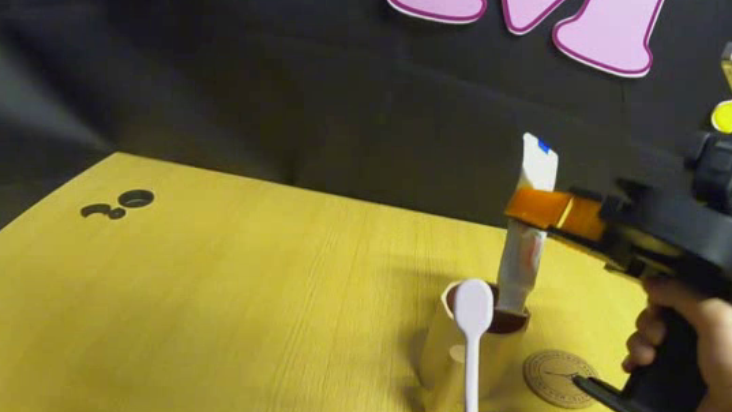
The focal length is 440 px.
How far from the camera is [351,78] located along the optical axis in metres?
0.545

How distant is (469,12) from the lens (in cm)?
46.5

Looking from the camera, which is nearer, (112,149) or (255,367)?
(255,367)

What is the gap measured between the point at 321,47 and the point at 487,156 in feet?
0.931

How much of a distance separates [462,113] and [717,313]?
1.498 feet

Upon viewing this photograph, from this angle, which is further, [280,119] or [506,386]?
[280,119]

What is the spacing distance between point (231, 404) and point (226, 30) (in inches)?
18.77

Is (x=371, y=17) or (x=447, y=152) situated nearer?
(x=371, y=17)

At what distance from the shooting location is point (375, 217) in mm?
651

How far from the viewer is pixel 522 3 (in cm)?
44.5

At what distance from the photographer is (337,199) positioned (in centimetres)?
67.9

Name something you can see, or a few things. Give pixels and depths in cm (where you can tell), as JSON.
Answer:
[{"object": "round brown coaster", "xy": [556, 375], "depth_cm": 39.4}, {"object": "wooden desktop", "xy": [179, 345], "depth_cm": 36.2}, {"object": "cup", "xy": [451, 351]}]

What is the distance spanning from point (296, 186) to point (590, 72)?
1.515 ft

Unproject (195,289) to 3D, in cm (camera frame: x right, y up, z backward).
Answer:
(-18.7, -9.6, -43.6)

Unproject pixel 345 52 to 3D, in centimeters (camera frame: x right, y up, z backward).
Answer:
(-3.4, 21.7, -52.1)

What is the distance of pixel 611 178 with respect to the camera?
1.895 ft

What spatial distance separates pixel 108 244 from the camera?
46.7cm

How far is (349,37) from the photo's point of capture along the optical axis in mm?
507
